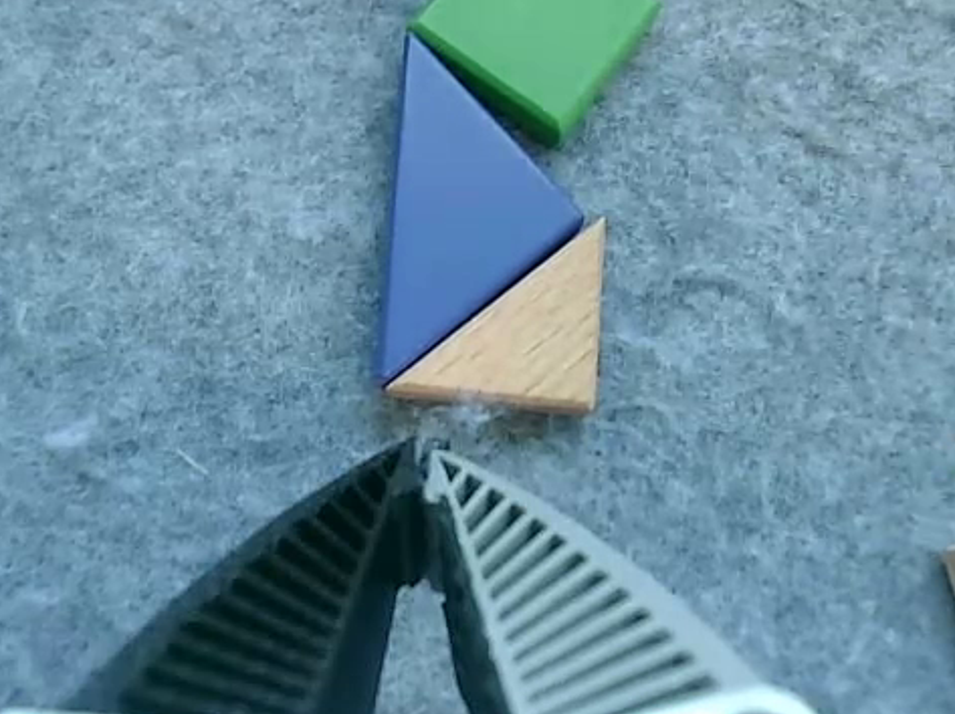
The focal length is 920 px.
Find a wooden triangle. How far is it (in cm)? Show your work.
Pixel: (527, 341)
Endpoints: (491, 302), (579, 413)
Apparent size = √((579 - 491)² + (413 - 302)²) = 142 px
True size ≈ 2.2 cm
Depth = focal length × true size / apparent size = 920 × 2.2 / 142 = 14.3 cm
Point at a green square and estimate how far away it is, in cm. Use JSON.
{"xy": [538, 23], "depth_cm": 16.0}
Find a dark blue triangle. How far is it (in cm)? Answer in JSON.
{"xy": [461, 220], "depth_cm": 15.0}
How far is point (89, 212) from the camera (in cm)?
15.0
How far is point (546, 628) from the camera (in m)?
0.089
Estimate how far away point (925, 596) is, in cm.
14.7
